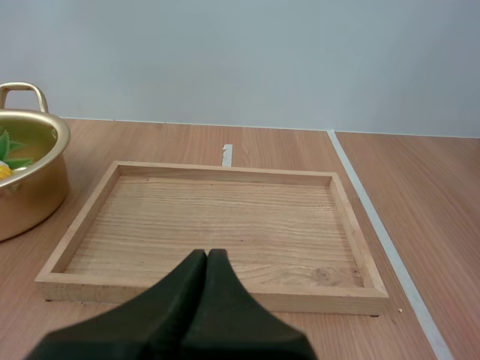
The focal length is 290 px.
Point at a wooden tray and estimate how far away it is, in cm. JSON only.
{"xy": [226, 175], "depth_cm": 33.4}
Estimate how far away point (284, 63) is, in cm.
40.6
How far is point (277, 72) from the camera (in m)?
0.41
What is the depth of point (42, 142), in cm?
32.9
